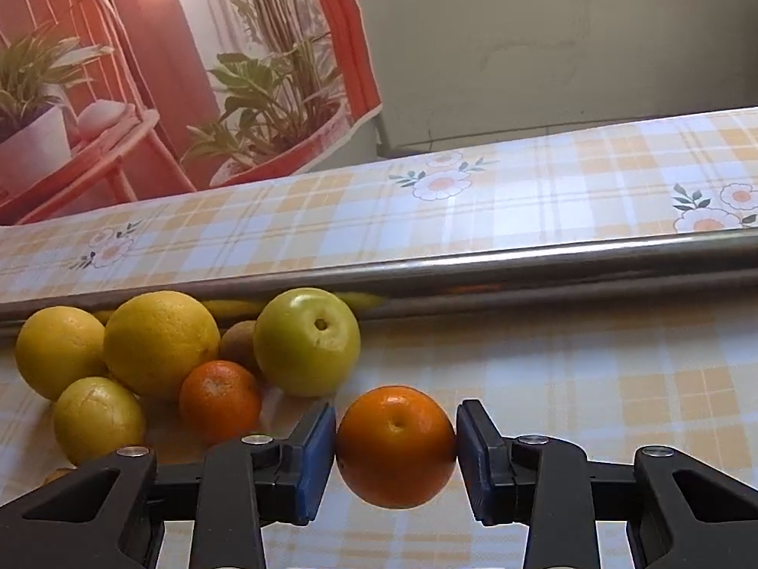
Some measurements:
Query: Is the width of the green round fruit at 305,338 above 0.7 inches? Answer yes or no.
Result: yes
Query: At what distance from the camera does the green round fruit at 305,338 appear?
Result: I'd say 232 millimeters.
